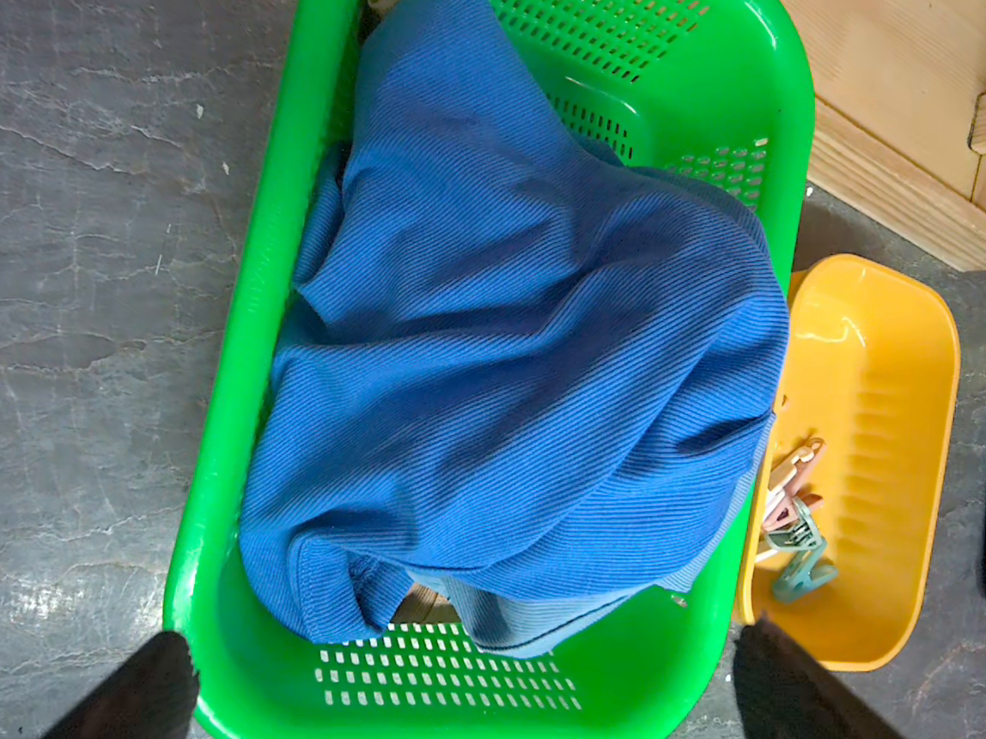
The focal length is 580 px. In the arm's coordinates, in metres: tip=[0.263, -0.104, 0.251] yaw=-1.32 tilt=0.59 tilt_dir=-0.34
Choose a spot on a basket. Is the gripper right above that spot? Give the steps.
Basket: at (652, 33)
Going straight down, the gripper lands at: (342, 471)
Offset right in the image ~ 0.182 m
Offset up in the image ~ 0.209 m
Image right, in the arm's axes = (cos(yaw), sin(yaw)) = (cos(-1.32), sin(-1.32)) = (0.248, -0.969)
Image up, in the arm's axes = (-sin(yaw), cos(yaw)) = (0.969, 0.248)
Move = offset right * image right + offset up * image up = 0.182 * (0.248, -0.969) + 0.209 * (0.969, 0.248) = (0.248, -0.125) m
New position = tip + move = (0.263, -0.104) + (0.248, -0.125) = (0.511, -0.229) m
Length of the move = sqrt(0.248**2 + (-0.125)**2) = 0.278 m
Lined up (within 0.02 m)? 0.278 >= 0.02, so no
